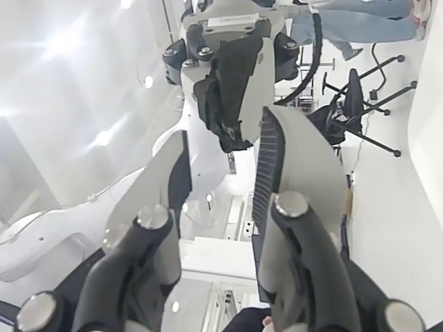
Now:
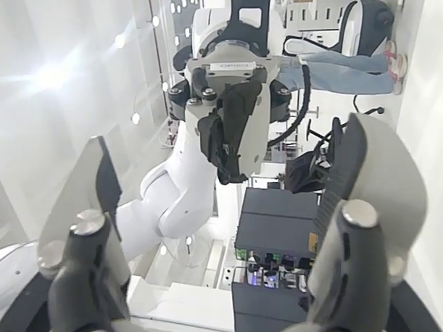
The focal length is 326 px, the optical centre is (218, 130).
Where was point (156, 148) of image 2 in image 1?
[170, 111]
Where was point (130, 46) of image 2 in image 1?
[137, 6]
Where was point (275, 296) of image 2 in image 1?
hidden
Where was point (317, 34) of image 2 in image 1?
out of view
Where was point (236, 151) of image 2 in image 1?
[237, 116]
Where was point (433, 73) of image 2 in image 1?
out of view
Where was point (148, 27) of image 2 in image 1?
out of view
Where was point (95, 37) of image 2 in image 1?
out of view
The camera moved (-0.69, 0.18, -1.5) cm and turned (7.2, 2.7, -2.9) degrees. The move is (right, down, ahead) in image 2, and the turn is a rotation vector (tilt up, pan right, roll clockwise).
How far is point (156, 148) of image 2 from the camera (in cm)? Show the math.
Same point in image 1: (170, 111)
Lens distortion: small
Without the rotation = (170, 111) rotated by (-7.2, -2.7, 2.9) degrees = (154, 149)
Disparity in x = 154 - 156 = -2 px, too small to triangulate
Depth ≈ 652.0 cm
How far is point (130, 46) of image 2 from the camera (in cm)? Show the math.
Same point in image 1: (137, 6)
Lens distortion: small
Without the rotation = (137, 6) rotated by (-7.2, -2.7, 2.9) degrees = (129, 46)
Disparity in x = 129 - 130 = -1 px, too small to triangulate
Depth ≈ 585.7 cm
